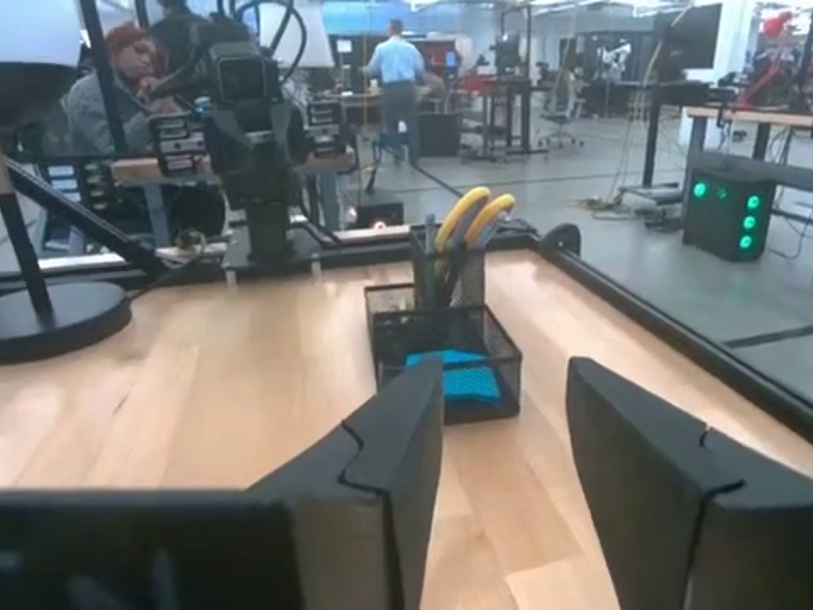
(1) Distance from the jaw tips to the organizer at (458, 336) along the approach axis in cm?
Solution: Around 35.8cm
(2) How far sideways must you move the gripper to be aligned with the organizer at (458, 336) in cm?
Solution: 0.7cm left
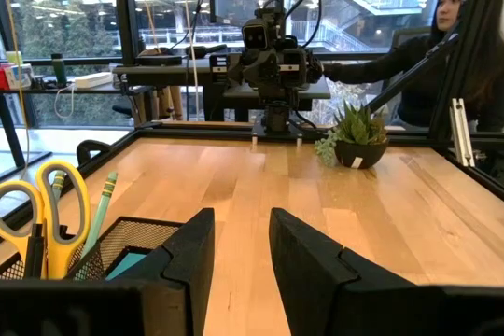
(3) Distance from the jaw tips to the teal pencil at (112, 178) along the approach axis in cm?
Solution: Around 13.1cm
(4) How far sideways must you move the gripper to be aligned with the teal pencil at (112, 178) in cm?
Solution: 9.4cm left
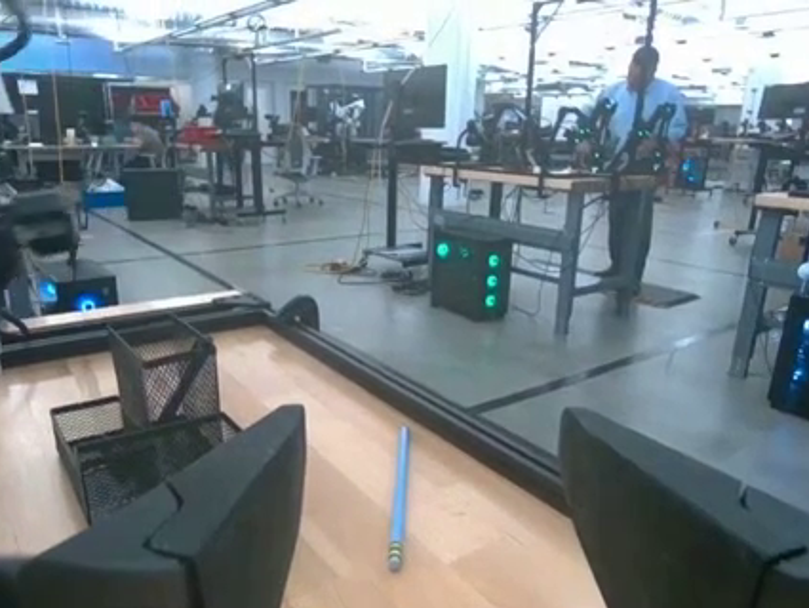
(5) Distance from the jaw tips to the blue pencil along the approach axis in cm?
Solution: Around 36.3cm
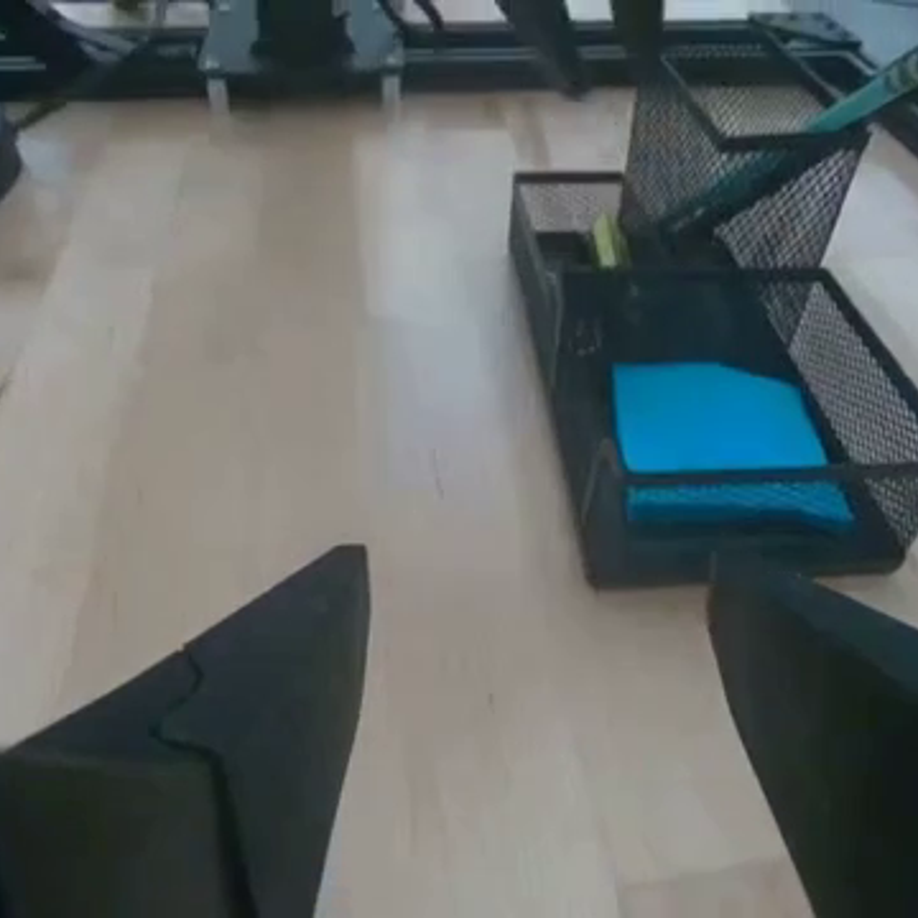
(6) Distance from the jaw tips to the organizer at (827, 513) along the approach axis in cm?
Solution: Around 13.7cm
